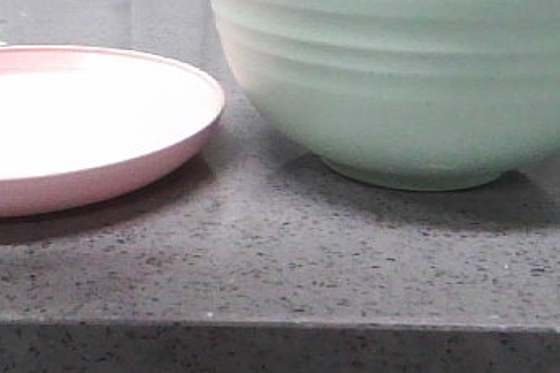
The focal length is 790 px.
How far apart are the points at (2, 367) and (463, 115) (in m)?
0.179
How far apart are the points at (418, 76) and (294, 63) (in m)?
0.047
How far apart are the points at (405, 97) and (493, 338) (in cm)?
8.6
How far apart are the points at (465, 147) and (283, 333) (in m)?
0.100
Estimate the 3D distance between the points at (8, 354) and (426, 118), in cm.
16.3
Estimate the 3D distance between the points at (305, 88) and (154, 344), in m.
0.111
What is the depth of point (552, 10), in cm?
25.6
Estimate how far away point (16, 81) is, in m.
0.454
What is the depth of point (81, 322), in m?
0.252
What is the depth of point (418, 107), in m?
0.278
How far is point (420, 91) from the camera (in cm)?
27.4
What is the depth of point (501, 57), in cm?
26.4
